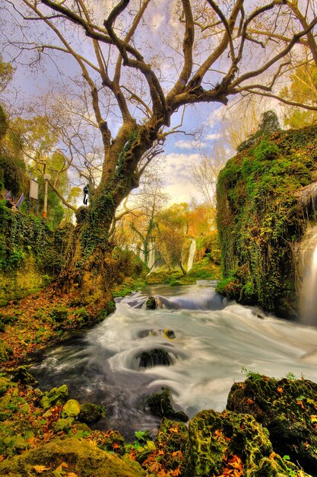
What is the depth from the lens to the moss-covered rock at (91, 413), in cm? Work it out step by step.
Opposite edges: (78, 414), (104, 414)
True size parallel to the image plane ~ 33.5 cm
Size in pixels = 104 - 78 = 26 px
Focal length ~ 220 px
Depth = focal length * true size / size in pixels = 220 * 33.5 / 26 = 283.5 cm
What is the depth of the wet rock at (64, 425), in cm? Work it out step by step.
Opposite edges: (54, 424), (73, 424)
True size parallel to the image plane ~ 21.9 cm
Size in pixels = 73 - 54 = 19 px
Depth = focal length * true size / size in pixels = 220 * 21.9 / 19 = 253.6 cm
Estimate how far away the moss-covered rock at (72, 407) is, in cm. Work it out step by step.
Opposite edges: (71, 399), (71, 417)
True size parallel to the image plane ~ 23.3 cm
Size in pixels = 417 - 399 = 18 px
Depth = focal length * true size / size in pixels = 220 * 23.3 / 18 = 284.8 cm
